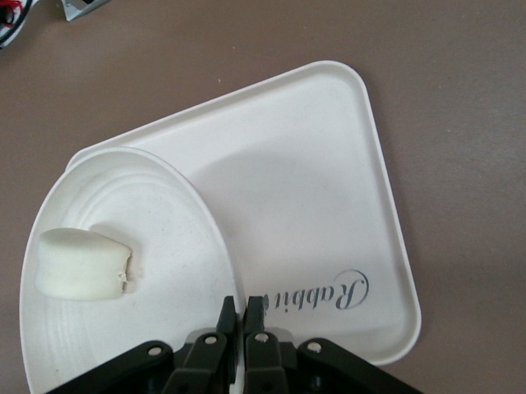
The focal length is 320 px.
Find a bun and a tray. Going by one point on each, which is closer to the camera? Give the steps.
Bun: at (81, 263), depth ≈ 17.6 cm
Tray: at (328, 165), depth ≈ 24.1 cm
Depths: 17.6 < 24.1
Closer: bun
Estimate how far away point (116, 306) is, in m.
0.186
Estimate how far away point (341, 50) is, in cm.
24.6
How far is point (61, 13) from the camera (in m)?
0.361
